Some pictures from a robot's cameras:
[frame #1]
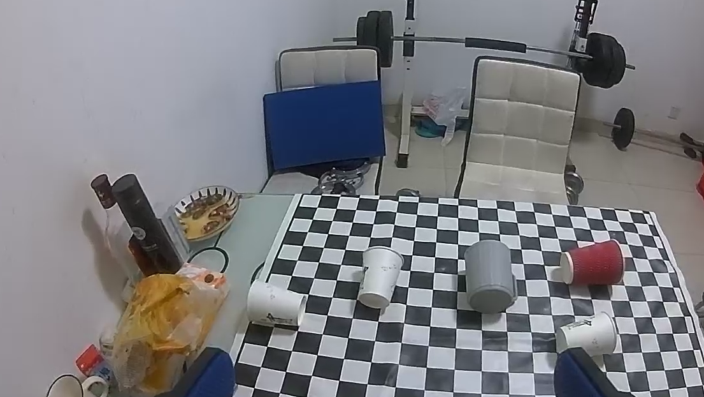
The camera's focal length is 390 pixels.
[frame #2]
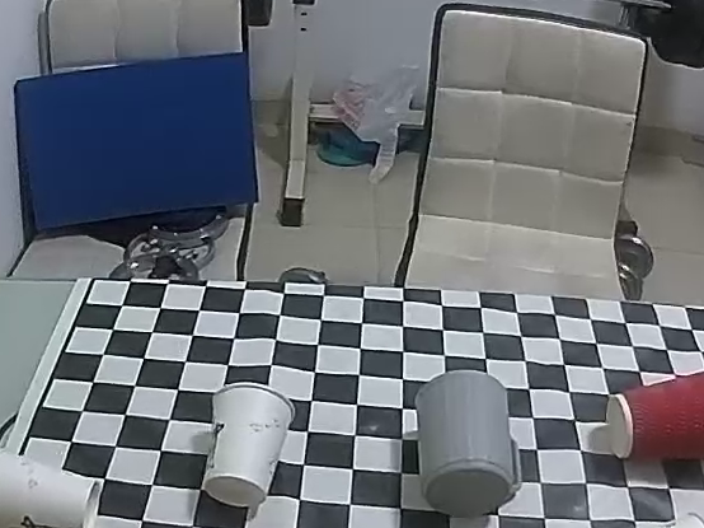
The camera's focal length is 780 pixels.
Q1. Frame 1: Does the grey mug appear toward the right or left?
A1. right

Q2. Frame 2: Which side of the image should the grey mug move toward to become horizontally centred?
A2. left

